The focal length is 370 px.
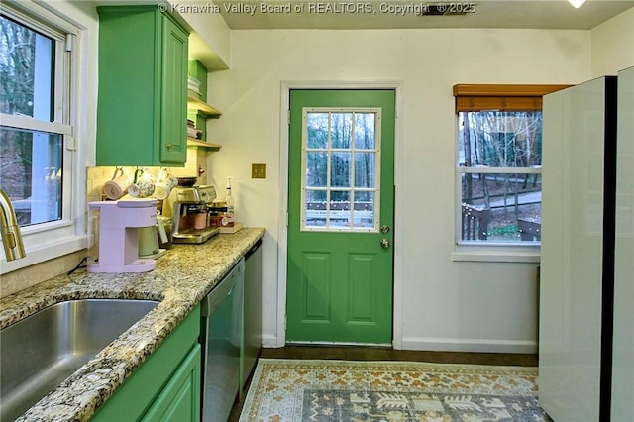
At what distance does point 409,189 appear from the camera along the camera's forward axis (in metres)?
2.89

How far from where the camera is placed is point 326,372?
100 inches

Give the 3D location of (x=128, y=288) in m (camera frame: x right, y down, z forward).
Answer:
(-0.69, 0.28, 1.36)

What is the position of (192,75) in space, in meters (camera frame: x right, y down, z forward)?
(-0.89, -0.96, 2.67)

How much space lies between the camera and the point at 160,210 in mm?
2348

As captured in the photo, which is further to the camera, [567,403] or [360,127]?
[360,127]

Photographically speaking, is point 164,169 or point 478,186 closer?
point 164,169

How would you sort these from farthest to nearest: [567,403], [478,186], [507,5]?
[478,186] → [507,5] → [567,403]

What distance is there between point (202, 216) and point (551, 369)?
224 centimetres

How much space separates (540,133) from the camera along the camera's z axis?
9.41 ft

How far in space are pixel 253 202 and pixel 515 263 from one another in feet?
6.86

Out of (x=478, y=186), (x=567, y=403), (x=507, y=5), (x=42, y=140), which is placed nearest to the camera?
(x=42, y=140)

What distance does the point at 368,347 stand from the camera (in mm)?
2936

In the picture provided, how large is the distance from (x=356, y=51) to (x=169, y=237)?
1.94m

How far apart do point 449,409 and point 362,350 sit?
85 cm

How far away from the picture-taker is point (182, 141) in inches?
85.0

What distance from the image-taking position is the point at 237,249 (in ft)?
6.89

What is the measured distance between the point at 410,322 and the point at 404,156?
130cm

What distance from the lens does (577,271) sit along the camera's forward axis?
5.97 ft

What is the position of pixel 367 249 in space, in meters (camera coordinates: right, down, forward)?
(0.39, 0.30, 2.93)

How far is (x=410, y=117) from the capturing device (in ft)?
9.42

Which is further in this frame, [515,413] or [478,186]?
[478,186]

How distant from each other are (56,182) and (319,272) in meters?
1.86
